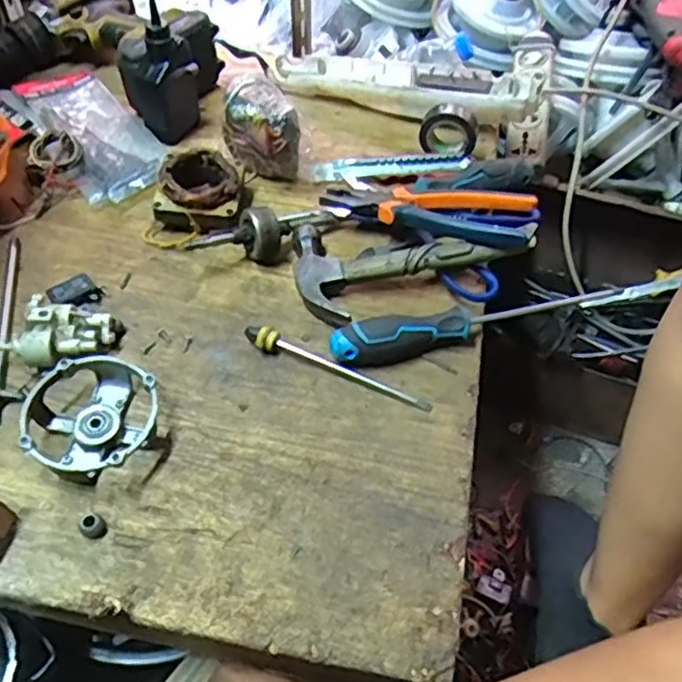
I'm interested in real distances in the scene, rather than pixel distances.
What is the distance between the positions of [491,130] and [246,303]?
350mm

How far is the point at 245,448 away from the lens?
49.4cm

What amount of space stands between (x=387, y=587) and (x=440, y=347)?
19.6 cm

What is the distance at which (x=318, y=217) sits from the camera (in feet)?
2.034

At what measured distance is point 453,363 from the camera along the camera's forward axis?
1.792ft

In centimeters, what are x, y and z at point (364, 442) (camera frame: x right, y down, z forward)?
(1.8, 7.5, 50.1)

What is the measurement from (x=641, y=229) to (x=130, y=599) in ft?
2.294

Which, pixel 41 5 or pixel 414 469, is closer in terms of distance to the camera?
pixel 414 469

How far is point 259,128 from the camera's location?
2.044 feet

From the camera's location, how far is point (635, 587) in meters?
0.600

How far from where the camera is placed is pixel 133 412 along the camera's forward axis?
50.8 centimetres

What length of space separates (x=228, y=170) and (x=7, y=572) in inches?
14.84

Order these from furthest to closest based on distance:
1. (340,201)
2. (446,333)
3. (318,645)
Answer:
(340,201) > (446,333) > (318,645)

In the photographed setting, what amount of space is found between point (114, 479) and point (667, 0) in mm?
779

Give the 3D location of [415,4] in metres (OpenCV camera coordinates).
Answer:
(0.100, -0.452, 0.907)

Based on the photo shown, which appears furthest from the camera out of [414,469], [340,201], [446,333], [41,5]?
[41,5]

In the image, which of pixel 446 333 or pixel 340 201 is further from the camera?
pixel 340 201

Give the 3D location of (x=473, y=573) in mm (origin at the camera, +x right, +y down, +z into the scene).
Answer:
(150, 263, 762)

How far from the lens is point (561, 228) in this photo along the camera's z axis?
81.7 centimetres

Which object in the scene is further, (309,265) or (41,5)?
(41,5)

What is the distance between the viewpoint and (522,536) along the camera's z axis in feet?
2.522

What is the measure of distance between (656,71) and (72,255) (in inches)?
28.17

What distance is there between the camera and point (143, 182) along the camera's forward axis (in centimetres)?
64.2
